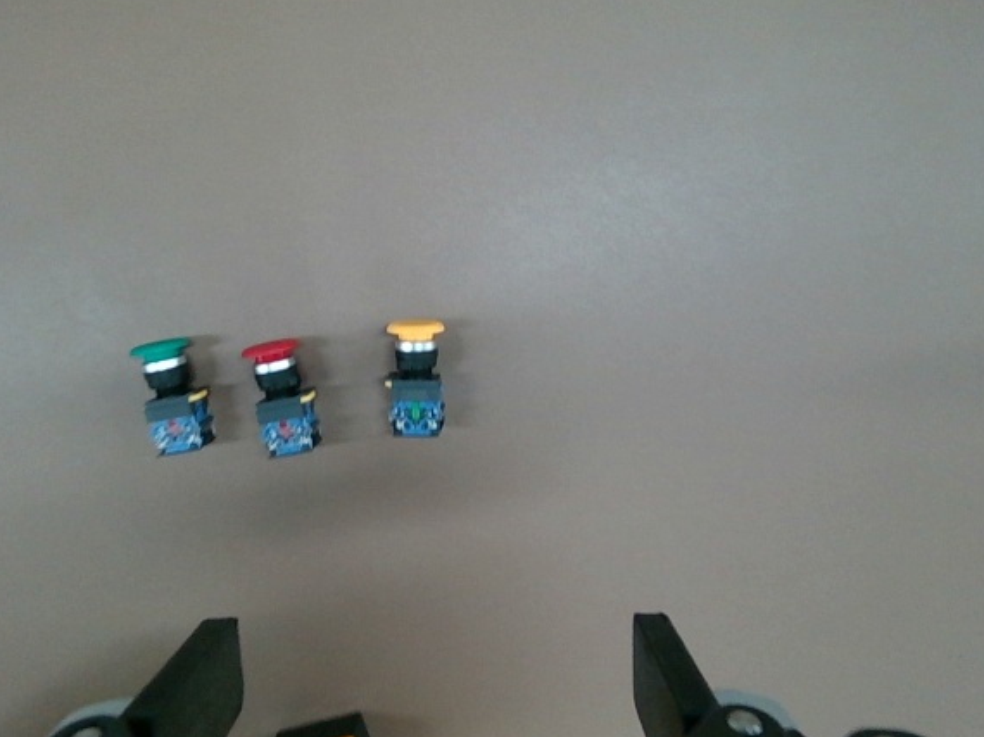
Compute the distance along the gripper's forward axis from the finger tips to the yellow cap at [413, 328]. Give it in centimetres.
29.1cm
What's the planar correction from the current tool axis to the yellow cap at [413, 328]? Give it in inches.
1.2in to the left, 2.5in up
